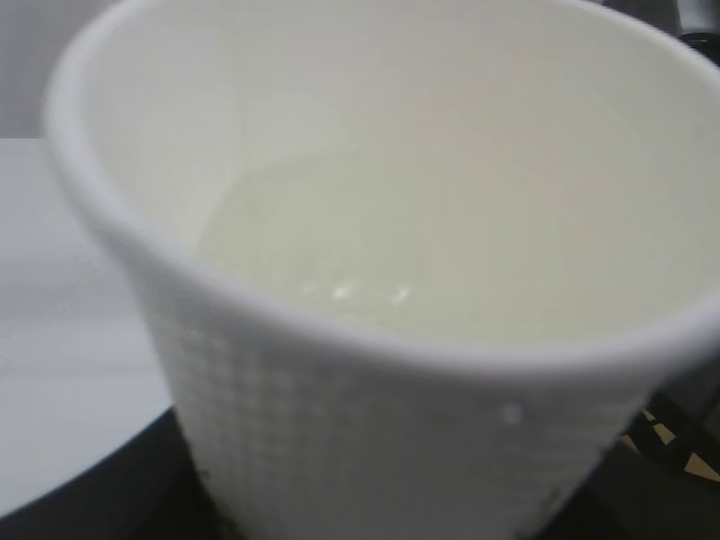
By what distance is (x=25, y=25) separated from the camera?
0.567 meters

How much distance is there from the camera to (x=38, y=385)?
33.9 cm

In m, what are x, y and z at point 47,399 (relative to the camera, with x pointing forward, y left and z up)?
(0.332, 0.186, -0.088)

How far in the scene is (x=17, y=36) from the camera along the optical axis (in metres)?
0.570

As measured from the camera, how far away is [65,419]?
325 mm

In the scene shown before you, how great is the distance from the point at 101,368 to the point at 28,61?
403 millimetres

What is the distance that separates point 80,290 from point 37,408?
0.111 metres

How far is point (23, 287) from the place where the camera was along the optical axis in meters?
0.407

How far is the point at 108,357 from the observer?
1.206 feet

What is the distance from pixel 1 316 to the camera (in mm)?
377

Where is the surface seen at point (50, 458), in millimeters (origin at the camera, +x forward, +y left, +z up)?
(303, 168, -112)

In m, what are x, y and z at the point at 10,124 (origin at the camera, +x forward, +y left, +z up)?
(0.611, 0.382, 0.139)

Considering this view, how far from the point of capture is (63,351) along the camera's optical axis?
365 millimetres

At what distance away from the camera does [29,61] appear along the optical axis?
1.934 feet
